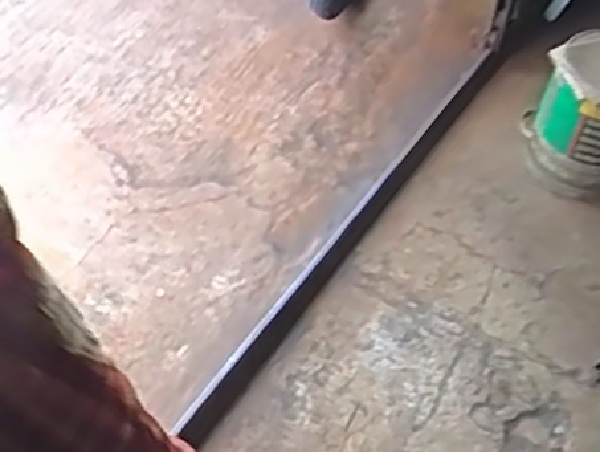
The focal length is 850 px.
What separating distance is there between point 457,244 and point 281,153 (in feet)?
1.229

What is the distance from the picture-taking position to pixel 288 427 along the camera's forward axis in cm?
121.1

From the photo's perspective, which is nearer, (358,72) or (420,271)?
(420,271)

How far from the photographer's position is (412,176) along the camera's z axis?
4.826ft

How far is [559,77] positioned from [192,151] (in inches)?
26.49

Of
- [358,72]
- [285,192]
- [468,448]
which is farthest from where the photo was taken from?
[358,72]

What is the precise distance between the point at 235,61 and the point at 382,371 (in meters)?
0.799

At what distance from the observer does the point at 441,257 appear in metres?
1.360

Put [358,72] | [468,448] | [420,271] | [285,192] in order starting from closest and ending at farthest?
1. [468,448]
2. [420,271]
3. [285,192]
4. [358,72]

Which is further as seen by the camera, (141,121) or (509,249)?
(141,121)

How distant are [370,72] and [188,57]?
40.4 cm

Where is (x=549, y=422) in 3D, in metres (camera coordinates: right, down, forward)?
(0.355, 0.280, 1.193)

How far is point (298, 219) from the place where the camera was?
1.448 m

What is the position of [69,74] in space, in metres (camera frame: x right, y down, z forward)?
(-0.494, -0.324, 1.855)

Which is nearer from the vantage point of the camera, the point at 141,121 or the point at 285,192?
the point at 285,192

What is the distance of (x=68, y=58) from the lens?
6.249ft

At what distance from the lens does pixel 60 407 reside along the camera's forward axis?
323mm

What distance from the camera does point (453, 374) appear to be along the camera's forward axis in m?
1.244

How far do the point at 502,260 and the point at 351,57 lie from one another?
1.781ft

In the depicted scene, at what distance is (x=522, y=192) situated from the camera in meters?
1.438

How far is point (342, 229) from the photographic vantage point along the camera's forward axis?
142.3 cm

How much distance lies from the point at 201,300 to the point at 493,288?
0.460 meters

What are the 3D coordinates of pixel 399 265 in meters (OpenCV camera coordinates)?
(0.159, 0.064, 1.357)
